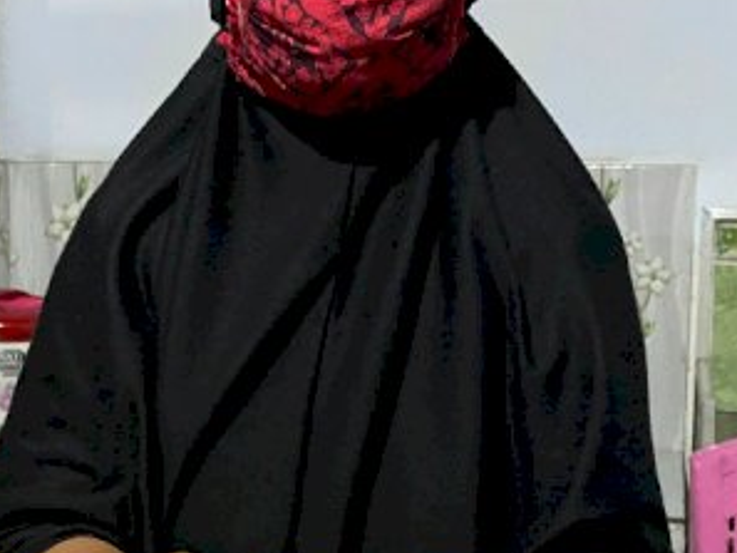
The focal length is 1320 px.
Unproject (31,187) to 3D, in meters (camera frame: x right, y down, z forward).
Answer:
(-0.69, -0.18, 2.70)

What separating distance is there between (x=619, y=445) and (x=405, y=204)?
0.26 meters

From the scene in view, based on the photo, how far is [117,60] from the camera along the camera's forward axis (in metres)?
2.70

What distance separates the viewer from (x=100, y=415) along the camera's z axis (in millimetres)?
1074

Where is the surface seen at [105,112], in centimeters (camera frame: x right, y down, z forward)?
(-54, -34, 272)

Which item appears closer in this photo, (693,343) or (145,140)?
(145,140)

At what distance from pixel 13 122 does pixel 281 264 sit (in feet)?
5.94

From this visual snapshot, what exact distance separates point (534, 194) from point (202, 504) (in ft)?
1.23

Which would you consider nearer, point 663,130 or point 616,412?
point 616,412

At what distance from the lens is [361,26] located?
1.00 meters

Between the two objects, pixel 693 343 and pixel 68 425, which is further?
pixel 693 343

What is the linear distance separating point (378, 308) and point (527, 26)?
1.54 m

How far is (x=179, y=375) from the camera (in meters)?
1.07

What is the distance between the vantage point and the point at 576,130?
8.21 feet

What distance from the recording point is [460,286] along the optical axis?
1.08 m

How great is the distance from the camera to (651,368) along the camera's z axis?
2.46 m

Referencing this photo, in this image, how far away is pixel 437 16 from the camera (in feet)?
3.42

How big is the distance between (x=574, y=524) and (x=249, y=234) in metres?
0.36

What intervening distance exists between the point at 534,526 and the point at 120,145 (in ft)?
6.13

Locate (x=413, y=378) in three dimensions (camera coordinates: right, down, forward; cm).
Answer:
(4, 8, 106)

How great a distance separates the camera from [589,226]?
1098 mm
